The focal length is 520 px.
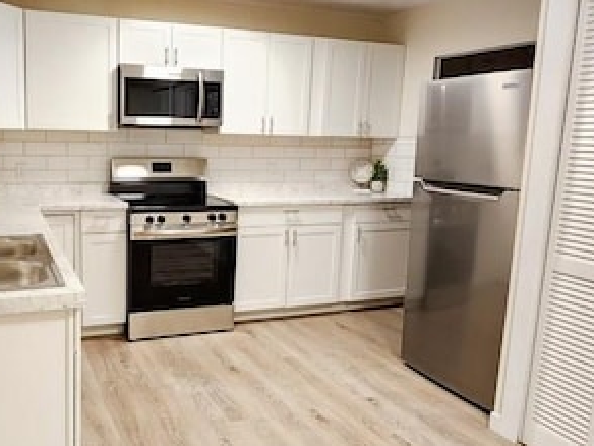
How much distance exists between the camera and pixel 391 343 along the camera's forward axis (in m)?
3.70

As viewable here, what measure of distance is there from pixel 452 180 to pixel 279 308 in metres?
1.57

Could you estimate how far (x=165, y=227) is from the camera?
3199 mm

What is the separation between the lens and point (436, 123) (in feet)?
9.75

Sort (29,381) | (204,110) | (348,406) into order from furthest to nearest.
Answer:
1. (204,110)
2. (348,406)
3. (29,381)

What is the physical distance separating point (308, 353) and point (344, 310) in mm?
945

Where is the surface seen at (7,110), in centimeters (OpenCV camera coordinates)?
(-176, -69, 282)

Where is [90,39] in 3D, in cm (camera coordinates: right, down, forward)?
(-132, -118, 308)

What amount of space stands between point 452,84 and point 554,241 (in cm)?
90

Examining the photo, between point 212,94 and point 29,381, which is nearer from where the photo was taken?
point 29,381

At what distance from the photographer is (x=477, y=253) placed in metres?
2.84

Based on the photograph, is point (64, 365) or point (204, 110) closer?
point (64, 365)

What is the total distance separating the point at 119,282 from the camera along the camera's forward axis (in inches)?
125

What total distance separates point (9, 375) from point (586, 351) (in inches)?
86.6

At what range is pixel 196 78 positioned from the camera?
3.37 meters

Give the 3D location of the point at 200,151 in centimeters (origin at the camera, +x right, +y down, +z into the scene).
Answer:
(-76, -55, 388)

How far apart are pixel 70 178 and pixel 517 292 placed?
2707mm

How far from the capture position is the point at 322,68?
4043 mm

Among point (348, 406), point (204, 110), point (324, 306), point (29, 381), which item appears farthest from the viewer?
point (324, 306)

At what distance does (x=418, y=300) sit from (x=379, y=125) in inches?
68.0

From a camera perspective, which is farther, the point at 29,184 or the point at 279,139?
the point at 279,139

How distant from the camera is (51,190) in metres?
3.29

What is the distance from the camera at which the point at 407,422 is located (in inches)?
106
